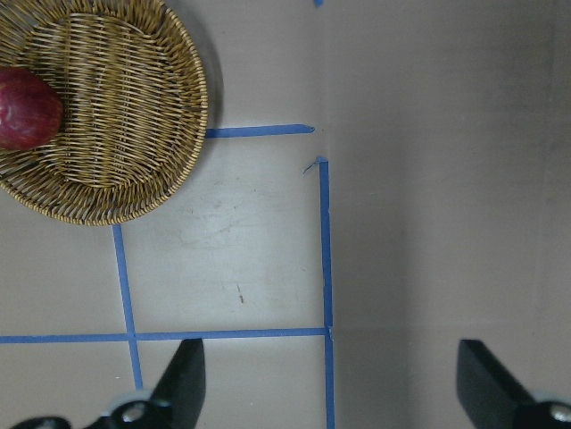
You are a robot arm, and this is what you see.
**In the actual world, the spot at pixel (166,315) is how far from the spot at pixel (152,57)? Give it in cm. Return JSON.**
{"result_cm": 29.2}

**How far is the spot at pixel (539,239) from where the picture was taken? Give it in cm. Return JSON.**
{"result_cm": 46.6}

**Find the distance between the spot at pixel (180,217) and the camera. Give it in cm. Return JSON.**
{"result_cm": 47.1}

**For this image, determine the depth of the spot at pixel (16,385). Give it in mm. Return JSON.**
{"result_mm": 530}

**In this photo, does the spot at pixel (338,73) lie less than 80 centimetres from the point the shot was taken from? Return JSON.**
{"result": true}

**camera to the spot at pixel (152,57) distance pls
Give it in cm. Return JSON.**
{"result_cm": 42.6}

